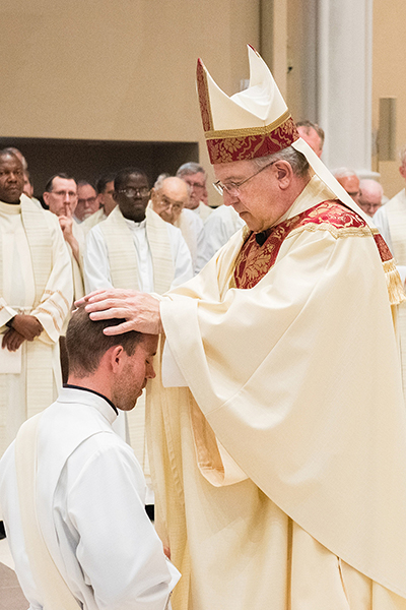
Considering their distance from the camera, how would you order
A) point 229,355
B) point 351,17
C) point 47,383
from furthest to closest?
point 351,17
point 47,383
point 229,355

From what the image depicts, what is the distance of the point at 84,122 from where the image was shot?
12.6m

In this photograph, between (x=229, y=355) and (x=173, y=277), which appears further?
(x=173, y=277)

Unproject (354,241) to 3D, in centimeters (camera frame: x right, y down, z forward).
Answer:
(48, -20, 275)

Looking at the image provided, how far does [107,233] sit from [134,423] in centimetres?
148

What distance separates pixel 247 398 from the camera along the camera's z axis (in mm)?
2652

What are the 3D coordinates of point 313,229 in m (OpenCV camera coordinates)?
(0.36, -0.24, 2.80)

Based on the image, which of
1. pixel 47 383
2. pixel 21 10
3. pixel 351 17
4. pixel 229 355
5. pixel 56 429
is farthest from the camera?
pixel 21 10

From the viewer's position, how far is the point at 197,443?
2.81 m

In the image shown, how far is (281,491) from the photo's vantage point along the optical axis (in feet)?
8.75

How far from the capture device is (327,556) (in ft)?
8.78

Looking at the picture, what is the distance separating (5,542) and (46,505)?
3.49 meters

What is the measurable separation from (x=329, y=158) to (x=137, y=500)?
27.3 feet

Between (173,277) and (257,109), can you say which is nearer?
(257,109)

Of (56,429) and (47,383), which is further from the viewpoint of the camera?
(47,383)

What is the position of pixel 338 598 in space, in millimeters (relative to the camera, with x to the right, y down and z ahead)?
(412, 891, 2635)

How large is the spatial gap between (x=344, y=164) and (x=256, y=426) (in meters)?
7.73

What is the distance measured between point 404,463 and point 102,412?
1.01 meters

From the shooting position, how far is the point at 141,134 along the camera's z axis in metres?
12.9

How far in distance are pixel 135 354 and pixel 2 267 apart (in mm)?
3536

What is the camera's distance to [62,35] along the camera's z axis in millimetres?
12344

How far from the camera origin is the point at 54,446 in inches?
86.1

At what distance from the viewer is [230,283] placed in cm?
316
